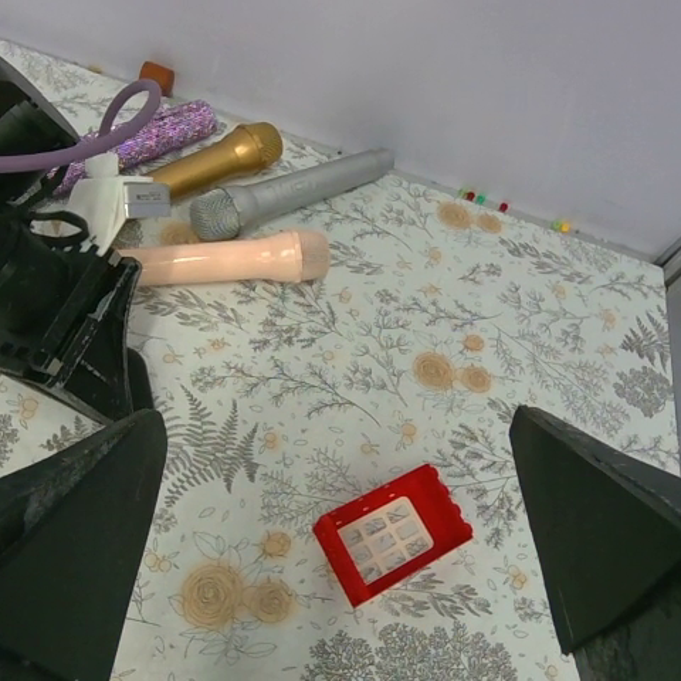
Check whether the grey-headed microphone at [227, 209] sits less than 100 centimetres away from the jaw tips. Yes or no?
yes
